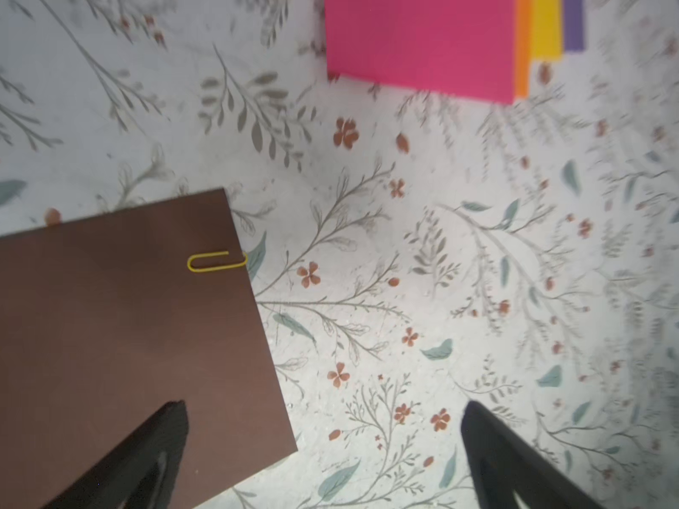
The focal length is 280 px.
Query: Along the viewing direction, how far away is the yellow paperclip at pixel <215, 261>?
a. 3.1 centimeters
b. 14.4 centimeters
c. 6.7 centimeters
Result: b. 14.4 centimeters
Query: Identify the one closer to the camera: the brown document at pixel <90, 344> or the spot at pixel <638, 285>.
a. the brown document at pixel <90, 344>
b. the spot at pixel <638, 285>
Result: a. the brown document at pixel <90, 344>
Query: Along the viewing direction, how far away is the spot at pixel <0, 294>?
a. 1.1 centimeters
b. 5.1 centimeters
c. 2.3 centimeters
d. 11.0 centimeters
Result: d. 11.0 centimeters
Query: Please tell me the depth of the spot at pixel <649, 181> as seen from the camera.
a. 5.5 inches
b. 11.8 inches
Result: b. 11.8 inches
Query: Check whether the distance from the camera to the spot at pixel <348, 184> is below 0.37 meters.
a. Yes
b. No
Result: a. Yes
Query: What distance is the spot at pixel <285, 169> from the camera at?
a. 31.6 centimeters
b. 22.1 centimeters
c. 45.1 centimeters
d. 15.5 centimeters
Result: d. 15.5 centimeters
